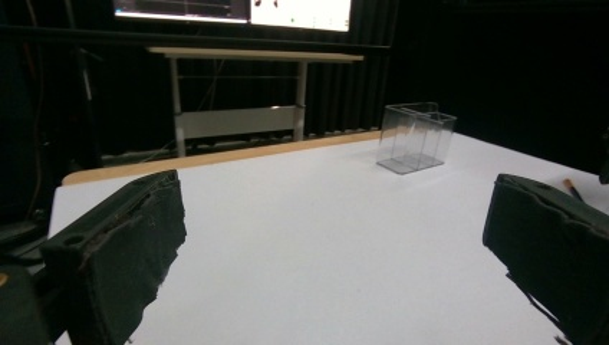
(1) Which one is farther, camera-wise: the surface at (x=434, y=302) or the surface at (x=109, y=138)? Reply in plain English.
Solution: In this photo, of the surface at (x=434, y=302) and the surface at (x=109, y=138), the more distant one is the surface at (x=109, y=138).
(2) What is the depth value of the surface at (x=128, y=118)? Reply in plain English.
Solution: From the viewpoint of this photo, the surface at (x=128, y=118) is 2.012m away.
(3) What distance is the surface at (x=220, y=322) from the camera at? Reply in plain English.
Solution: Relative to the camera, the surface at (x=220, y=322) sits at a depth of 0.227m.
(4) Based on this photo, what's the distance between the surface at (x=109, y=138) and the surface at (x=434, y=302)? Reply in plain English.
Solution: The direct distance between the surface at (x=109, y=138) and the surface at (x=434, y=302) works out to 2.219m.
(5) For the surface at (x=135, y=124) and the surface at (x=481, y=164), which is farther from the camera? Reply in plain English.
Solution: In this photo, of the surface at (x=135, y=124) and the surface at (x=481, y=164), the more distant one is the surface at (x=135, y=124).
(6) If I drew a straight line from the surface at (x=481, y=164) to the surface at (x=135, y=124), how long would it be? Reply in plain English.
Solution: The segment joining the surface at (x=481, y=164) and the surface at (x=135, y=124) has a length of 2.077m.
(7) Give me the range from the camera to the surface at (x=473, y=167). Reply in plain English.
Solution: The camera's distance to the surface at (x=473, y=167) comes out to 0.569m.
